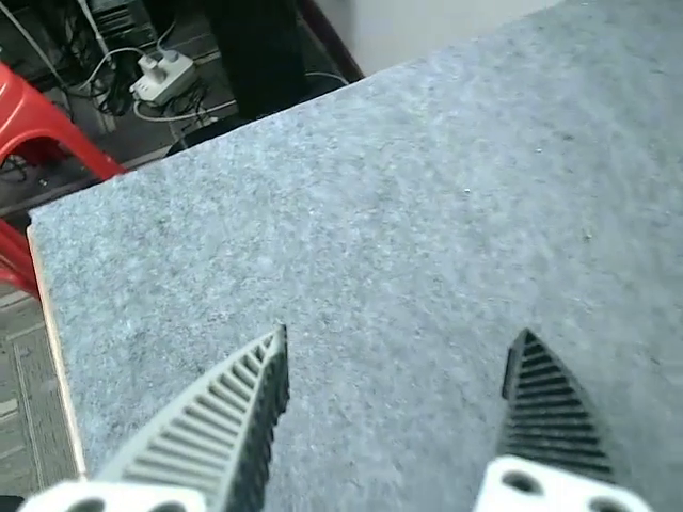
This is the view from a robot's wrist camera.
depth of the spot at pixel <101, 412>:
28 centimeters
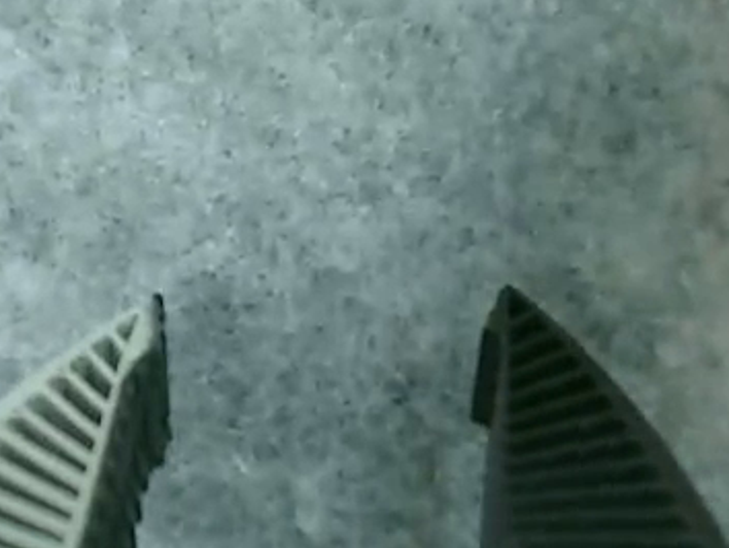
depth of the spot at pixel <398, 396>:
13 centimeters
